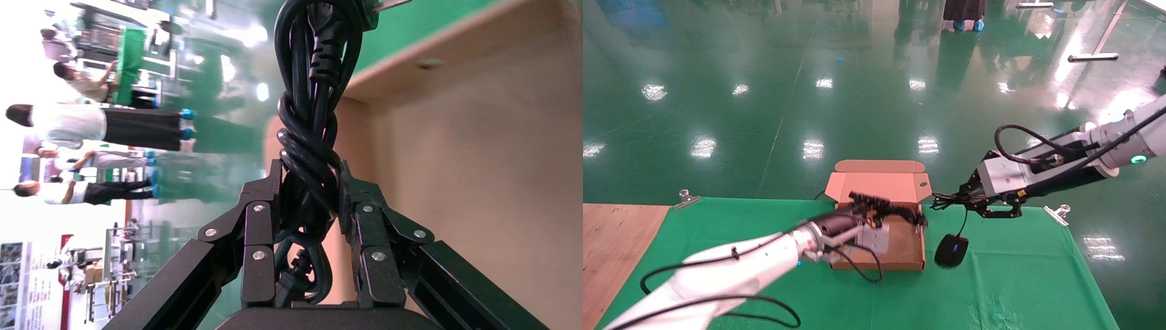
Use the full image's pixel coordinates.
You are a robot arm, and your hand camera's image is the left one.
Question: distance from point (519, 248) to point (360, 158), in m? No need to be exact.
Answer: It's about 0.15 metres.

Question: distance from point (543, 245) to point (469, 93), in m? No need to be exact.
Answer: It's about 0.12 metres.

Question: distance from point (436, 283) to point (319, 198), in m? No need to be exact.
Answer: It's about 0.06 metres.

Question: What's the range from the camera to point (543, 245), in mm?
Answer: Looks like 197 millimetres.

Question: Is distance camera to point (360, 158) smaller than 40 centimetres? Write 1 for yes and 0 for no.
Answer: 1

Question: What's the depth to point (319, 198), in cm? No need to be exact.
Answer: I'd estimate 15 centimetres.

